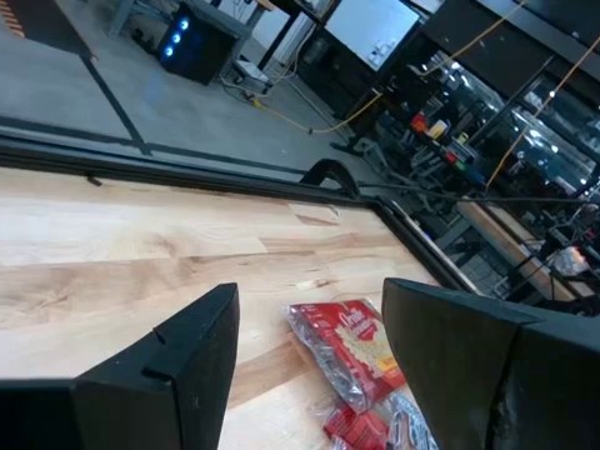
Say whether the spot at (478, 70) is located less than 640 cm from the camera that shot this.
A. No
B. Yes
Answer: B
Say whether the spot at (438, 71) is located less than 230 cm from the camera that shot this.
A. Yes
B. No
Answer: B
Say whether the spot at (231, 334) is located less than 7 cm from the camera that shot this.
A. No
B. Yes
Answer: A
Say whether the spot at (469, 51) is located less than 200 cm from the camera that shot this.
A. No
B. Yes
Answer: A
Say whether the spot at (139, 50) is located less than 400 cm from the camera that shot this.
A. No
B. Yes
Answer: B
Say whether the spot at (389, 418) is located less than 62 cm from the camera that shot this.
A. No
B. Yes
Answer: B
